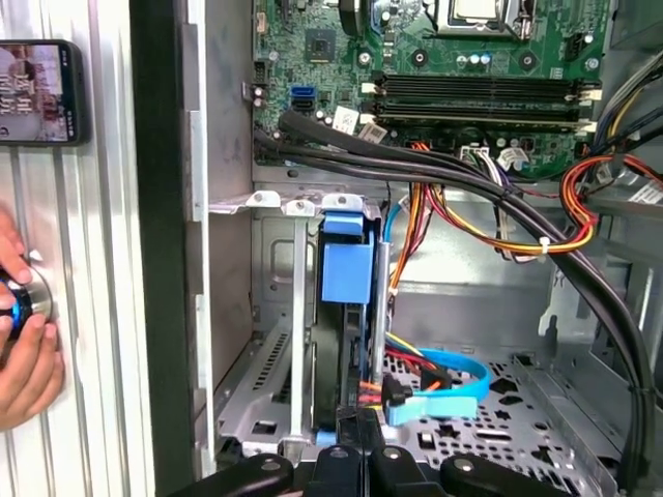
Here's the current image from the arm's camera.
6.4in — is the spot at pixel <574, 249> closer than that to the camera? no
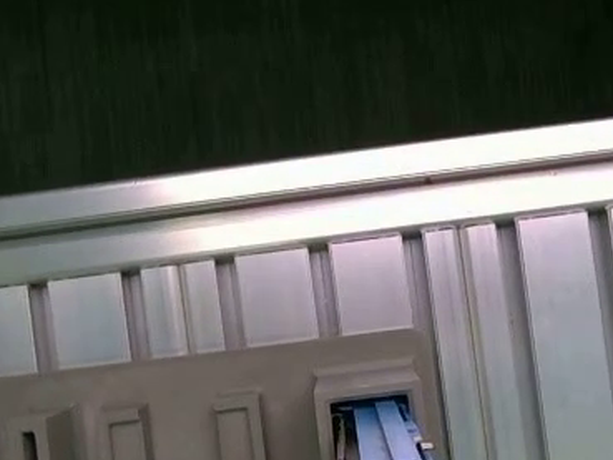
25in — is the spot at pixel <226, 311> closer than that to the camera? yes
